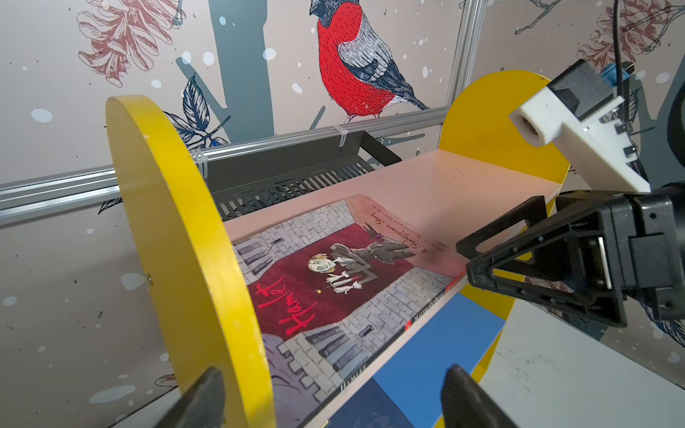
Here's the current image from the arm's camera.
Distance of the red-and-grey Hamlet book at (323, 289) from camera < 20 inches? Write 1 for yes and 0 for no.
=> 1
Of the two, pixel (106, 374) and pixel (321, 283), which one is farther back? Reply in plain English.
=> Pixel (106, 374) is the farther one.
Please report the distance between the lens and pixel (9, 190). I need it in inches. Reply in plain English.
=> Pixel (9, 190) sits about 12.2 inches away.
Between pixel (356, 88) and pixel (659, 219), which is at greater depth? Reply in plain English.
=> It's pixel (356, 88).
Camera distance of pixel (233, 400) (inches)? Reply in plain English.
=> Looks like 4.6 inches.
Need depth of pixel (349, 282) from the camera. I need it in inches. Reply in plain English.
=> I'd say 8.7 inches.
